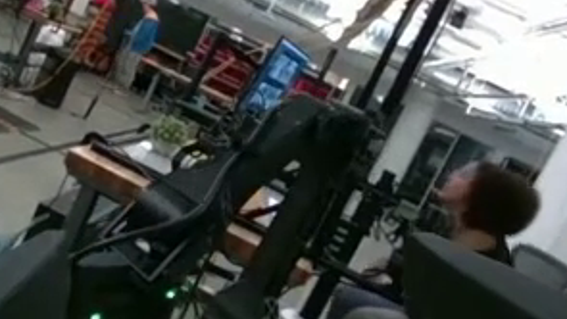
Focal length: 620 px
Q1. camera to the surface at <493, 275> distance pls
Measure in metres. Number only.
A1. 0.09

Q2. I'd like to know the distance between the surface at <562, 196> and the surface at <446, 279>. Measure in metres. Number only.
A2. 5.21

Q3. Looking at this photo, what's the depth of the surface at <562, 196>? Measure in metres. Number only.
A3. 4.90

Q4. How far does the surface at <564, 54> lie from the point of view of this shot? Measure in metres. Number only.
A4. 5.32

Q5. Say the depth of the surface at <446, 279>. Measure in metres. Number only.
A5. 0.10

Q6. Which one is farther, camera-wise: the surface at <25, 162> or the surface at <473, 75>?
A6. surface at <473, 75>

